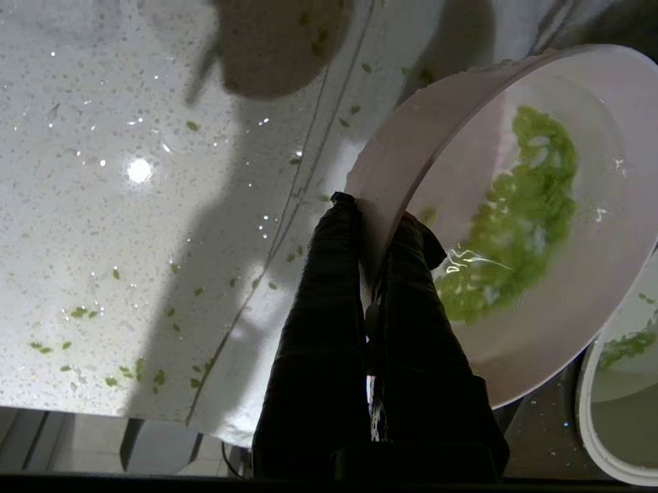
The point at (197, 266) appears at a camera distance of 0.355 m.
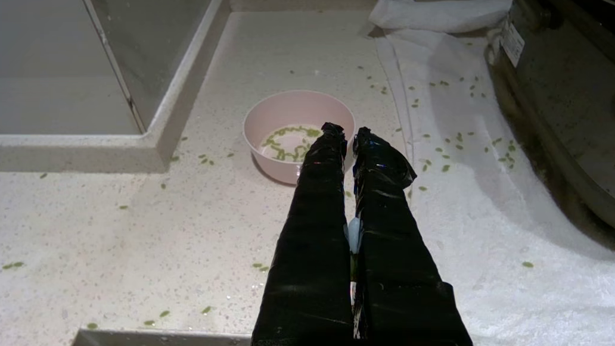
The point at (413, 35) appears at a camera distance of 0.596 m.
